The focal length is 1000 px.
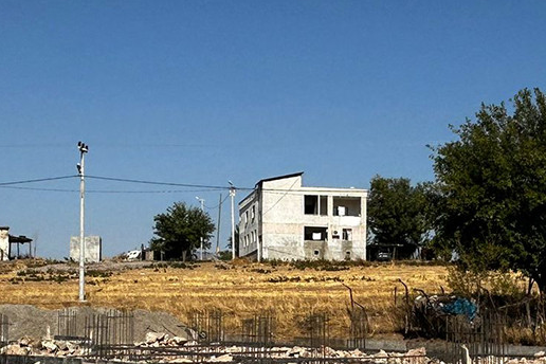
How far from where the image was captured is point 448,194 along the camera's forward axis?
1155 inches

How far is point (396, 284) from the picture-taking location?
40543 mm

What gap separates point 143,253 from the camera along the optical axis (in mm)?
79063

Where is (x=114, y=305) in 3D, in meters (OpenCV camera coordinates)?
(-5.58, 4.39, 35.58)

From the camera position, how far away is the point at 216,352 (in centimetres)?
1906

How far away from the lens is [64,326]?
26418 millimetres

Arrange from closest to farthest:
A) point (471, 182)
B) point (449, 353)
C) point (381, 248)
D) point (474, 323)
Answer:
point (449, 353)
point (474, 323)
point (471, 182)
point (381, 248)

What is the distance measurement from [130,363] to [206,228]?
5983 cm

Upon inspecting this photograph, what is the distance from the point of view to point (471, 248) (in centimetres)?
2878

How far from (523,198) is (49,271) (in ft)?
107

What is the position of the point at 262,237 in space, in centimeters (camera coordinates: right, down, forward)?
(-64, 366, 6539)

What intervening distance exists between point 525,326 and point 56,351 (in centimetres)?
1232

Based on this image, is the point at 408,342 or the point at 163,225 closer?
the point at 408,342

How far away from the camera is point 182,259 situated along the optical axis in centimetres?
7122

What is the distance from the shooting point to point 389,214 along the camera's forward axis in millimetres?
74393

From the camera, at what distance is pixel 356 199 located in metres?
67.0

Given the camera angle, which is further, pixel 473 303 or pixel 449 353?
pixel 473 303

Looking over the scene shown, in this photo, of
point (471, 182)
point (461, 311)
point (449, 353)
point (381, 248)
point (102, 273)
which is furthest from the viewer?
point (381, 248)

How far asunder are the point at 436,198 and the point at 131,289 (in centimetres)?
1611

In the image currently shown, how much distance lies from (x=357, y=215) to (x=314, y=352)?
4911 cm

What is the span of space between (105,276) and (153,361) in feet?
106

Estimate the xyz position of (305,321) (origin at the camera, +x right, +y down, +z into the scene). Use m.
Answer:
(0.95, 4.09, 29.06)

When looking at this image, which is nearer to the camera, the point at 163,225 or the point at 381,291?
the point at 381,291
